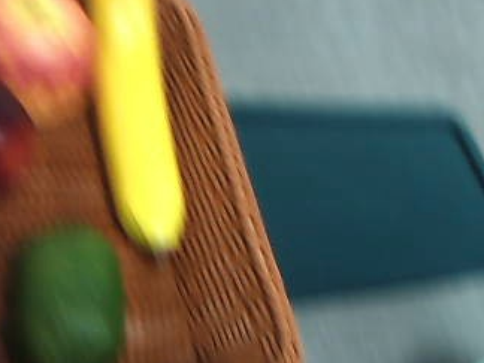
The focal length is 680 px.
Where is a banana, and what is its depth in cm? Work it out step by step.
Location: (130, 82)
Edges: (96, 77), (162, 67)
Span in the image = sqrt((162 - 96)**2 + (77 - 67)**2) = 67 px
True span ~ 3.9 cm
Distance from the camera = focal length * true span / span in the image = 680 * 3.9 / 67 = 39.6 cm
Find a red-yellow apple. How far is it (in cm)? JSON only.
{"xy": [27, 32], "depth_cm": 34.6}
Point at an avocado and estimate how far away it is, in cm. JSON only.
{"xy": [66, 292], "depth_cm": 30.2}
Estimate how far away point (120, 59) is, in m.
0.382
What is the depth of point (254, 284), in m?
0.349
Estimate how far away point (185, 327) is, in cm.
37.4
